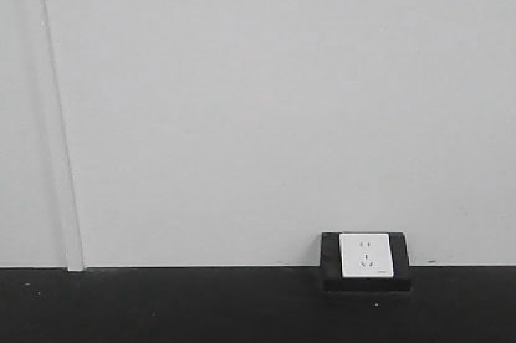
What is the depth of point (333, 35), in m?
0.941
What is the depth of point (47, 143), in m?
1.004
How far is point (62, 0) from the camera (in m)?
0.918
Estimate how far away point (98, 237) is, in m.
1.079
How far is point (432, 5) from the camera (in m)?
0.929
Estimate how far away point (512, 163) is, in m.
1.037
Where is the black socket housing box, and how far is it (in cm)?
(350, 261), 102.7 cm
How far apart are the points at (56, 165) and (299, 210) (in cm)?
41.1
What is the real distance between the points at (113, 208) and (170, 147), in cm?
15.1
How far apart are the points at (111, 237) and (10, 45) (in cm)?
35.0
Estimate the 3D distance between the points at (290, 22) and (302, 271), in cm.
42.1
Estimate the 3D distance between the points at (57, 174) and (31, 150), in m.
0.061
